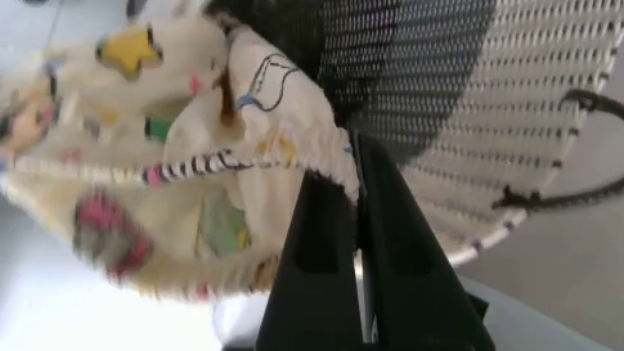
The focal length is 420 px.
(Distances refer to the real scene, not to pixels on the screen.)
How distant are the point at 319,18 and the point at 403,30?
152mm

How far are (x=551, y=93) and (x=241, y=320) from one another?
2.045ft

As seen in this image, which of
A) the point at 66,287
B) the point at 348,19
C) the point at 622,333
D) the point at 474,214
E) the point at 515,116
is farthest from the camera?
the point at 622,333

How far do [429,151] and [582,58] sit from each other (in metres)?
0.173

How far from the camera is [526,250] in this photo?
969 millimetres

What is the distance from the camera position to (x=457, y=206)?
35.9cm

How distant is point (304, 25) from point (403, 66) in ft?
0.636

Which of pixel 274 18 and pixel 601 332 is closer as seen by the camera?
pixel 274 18

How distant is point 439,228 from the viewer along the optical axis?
0.340 metres

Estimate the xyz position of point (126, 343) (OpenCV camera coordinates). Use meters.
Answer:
(-0.286, 0.259, 0.649)

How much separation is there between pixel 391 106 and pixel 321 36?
0.679ft

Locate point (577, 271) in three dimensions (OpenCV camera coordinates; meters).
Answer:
(0.567, 0.206, 0.899)

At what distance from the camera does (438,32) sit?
1.811ft

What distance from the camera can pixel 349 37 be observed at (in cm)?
65.7

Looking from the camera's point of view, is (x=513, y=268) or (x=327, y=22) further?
(x=513, y=268)

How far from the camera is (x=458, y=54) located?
1.697 ft

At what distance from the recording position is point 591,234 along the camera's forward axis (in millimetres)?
890

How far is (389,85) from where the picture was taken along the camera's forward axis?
1.913ft

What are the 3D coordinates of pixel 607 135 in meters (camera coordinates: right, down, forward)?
(0.635, -0.086, 0.888)

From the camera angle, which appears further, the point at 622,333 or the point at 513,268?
the point at 513,268

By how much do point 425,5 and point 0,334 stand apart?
716 mm

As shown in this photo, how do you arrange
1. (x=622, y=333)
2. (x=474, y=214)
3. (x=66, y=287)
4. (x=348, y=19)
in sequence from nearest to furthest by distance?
(x=474, y=214), (x=66, y=287), (x=348, y=19), (x=622, y=333)

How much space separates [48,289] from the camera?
560 millimetres
